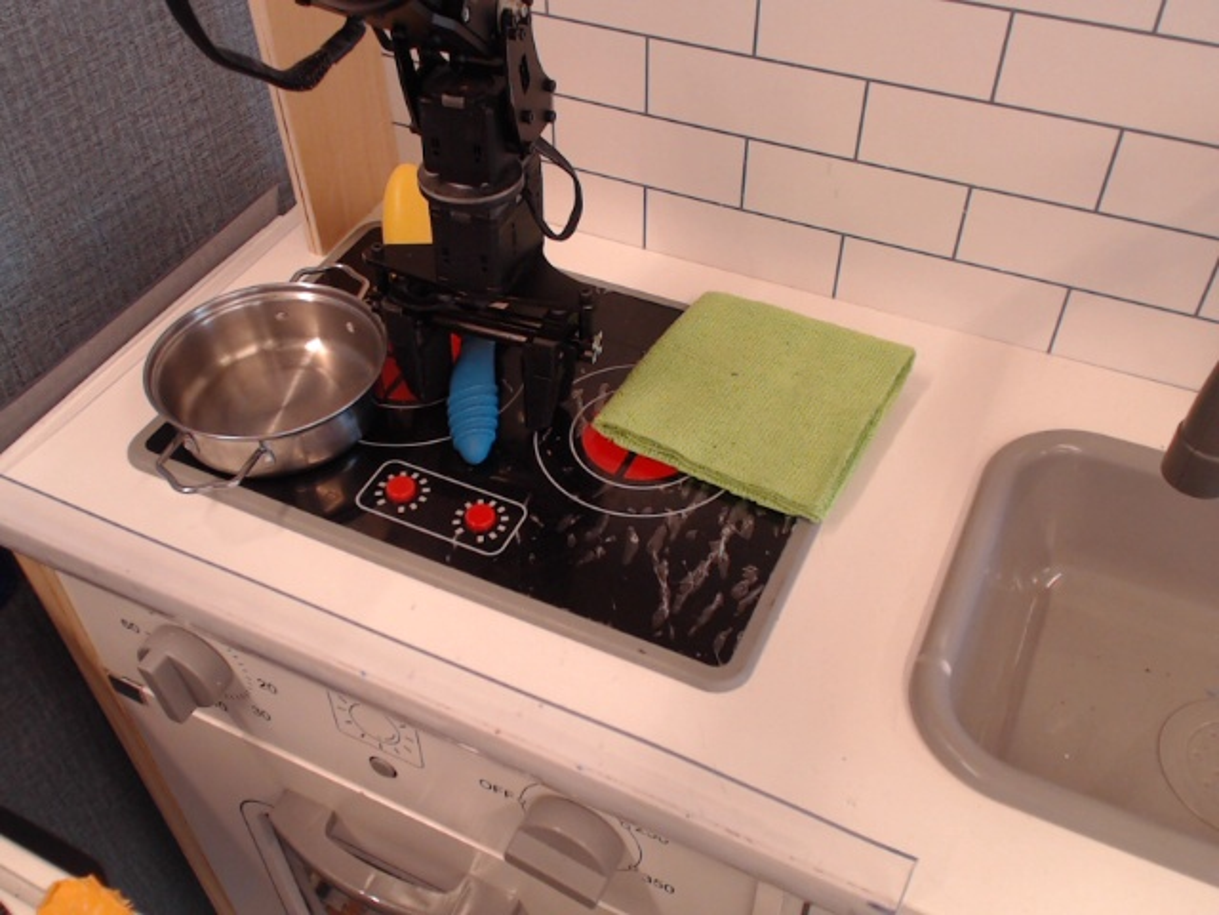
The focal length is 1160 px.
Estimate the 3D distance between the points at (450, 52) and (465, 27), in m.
0.030
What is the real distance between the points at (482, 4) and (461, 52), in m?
0.021
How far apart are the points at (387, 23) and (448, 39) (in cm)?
1.9
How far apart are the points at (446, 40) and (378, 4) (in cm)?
5.3
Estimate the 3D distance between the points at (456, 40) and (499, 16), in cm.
2.4
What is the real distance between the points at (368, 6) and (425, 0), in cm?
3.0
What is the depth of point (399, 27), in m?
0.360
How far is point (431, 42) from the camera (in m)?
0.374
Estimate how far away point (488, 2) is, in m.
0.364
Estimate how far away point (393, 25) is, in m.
0.359
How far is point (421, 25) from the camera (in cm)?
34.6
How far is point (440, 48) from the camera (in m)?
0.381
